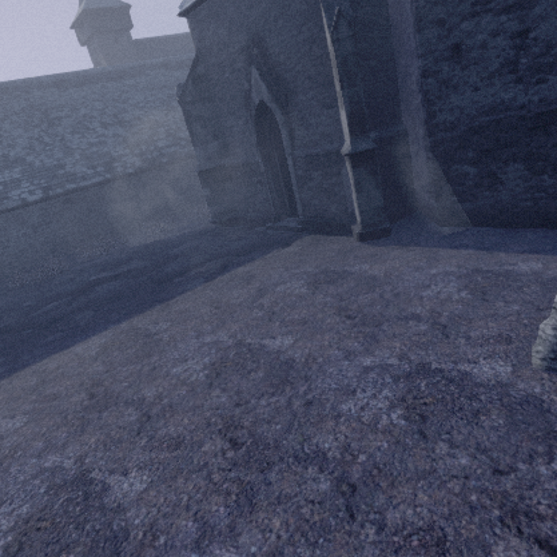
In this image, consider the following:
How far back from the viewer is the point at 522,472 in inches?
157

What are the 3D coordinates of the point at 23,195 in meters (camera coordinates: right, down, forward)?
(-11.84, -3.81, 19.69)

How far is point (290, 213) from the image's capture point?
1549cm

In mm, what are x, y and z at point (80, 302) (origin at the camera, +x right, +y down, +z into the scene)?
(-5971, 740, 12751)

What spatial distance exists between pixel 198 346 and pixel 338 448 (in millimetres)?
3993

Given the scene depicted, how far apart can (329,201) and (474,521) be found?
10.2 meters

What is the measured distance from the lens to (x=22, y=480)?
5.60 meters

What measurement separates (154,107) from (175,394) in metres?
23.5

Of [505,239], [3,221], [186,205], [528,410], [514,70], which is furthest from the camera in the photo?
[186,205]

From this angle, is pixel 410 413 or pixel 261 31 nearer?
pixel 410 413

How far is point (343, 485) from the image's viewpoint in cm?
432

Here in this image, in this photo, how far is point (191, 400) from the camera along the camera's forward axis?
643cm

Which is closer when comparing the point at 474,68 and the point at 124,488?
the point at 124,488

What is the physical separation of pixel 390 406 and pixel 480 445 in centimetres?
111

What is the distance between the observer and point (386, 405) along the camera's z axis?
5.30 meters

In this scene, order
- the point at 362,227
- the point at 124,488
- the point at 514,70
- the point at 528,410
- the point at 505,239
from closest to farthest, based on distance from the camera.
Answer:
1. the point at 528,410
2. the point at 124,488
3. the point at 514,70
4. the point at 505,239
5. the point at 362,227

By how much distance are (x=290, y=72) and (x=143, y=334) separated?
846 centimetres

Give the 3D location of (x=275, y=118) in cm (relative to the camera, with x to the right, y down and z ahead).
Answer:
(-10, -521, 1411)

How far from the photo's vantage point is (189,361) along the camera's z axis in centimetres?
762

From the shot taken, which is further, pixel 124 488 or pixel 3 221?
pixel 3 221

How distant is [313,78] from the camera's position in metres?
11.9

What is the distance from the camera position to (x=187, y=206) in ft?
80.5

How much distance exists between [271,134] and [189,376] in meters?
9.96
